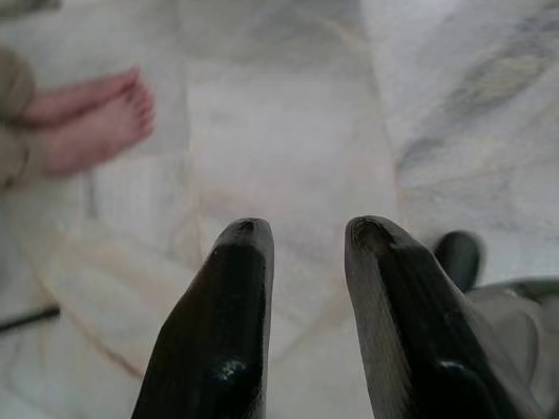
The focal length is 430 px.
[request] what depth is point (1, 181) at
Use a full sentence.
[reply] The image puts point (1, 181) at a depth of 24.7 in.
[request] Looking at this photo, what's the depth of point (478, 321)? Use a full sentence.
[reply] Point (478, 321) is at a depth of 2.5 in.
[request] What is the Euclidean distance between point (478, 321) and point (1, 181)? Use a full sentence.
[reply] From point (478, 321) to point (1, 181) it is 28.3 in.
[request] Along the optical axis, what's the offset from point (359, 316) to point (201, 174)? Use a full sentence.
[reply] The depth gap between point (359, 316) and the farther point (201, 174) is 25.1 in.
[request] How far back from the lens is point (191, 215)? Use a full sentence.
[reply] In camera coordinates, point (191, 215) has a depth of 28.6 in.
[request] Can you tell how far point (124, 101) is from the camera? Use a full sentence.
[reply] The camera depth at point (124, 101) is 29.4 in.
[request] is the camera less than 39 in away from point (110, 319)
Reply YES or NO.
[reply] YES
[request] Say how far point (191, 215) is from point (359, 316). Use a full sentence.
[reply] The vector from point (191, 215) to point (359, 316) has a length of 25.8 in.
